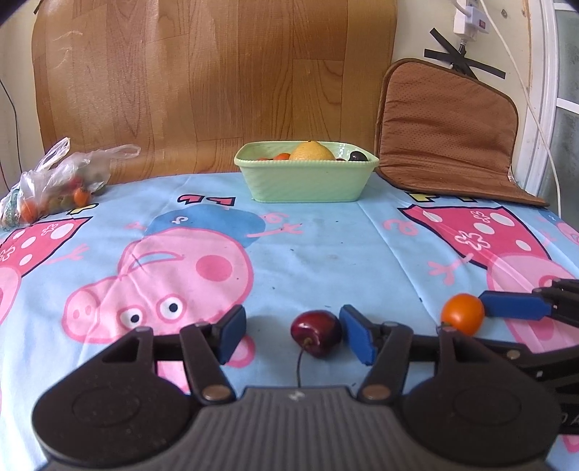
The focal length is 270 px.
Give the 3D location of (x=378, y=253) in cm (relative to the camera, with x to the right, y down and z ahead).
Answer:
(7.0, 0.3, 22.2)

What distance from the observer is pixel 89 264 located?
200 mm

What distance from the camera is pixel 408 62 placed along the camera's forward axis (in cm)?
37.2

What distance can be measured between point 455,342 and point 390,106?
45.6cm

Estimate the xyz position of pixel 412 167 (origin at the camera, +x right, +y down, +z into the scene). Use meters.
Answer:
(0.217, -0.153, 0.455)

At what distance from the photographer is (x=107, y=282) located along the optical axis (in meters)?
0.182

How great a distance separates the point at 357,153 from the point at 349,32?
0.787 feet

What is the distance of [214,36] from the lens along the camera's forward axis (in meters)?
0.326

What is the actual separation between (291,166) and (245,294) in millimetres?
153

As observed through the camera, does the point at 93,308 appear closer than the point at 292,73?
Yes

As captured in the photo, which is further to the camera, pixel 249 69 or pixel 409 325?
pixel 249 69

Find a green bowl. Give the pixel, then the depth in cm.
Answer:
(306,181), 28.8 cm

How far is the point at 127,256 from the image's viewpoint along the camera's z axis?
21.3 centimetres

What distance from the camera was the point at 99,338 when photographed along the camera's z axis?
13.5cm

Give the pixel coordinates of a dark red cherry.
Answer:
[316, 332]

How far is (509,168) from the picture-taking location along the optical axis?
475 mm

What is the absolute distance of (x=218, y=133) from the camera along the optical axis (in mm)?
440

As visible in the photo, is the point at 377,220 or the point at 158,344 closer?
the point at 158,344

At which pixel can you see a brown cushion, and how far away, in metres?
(449,130), 0.435 metres

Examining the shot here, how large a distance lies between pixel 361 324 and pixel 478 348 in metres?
0.059
